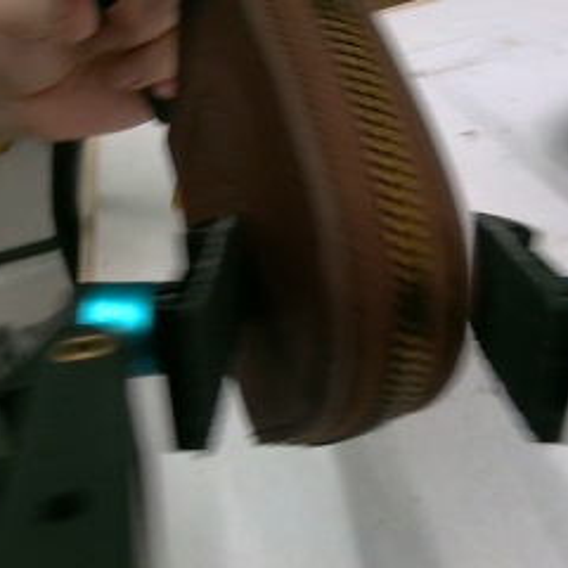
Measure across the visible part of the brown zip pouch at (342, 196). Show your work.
Real span: about 3.9 cm
Opposite edges: (241, 227), (440, 168)
Span in the image = sqrt((440 - 241)^2 + (227 - 168)^2) = 208 px
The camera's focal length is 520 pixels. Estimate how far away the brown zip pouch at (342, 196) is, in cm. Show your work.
Distance from the camera = focal length * real span / span in the image = 520 * 3.9 / 208 = 9.8 cm
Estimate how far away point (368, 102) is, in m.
0.092
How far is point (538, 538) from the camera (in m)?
0.159
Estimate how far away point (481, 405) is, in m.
0.195
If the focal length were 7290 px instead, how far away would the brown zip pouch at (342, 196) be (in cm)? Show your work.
Distance from the camera = focal length * real span / span in the image = 7290 * 3.9 / 208 = 136.7 cm
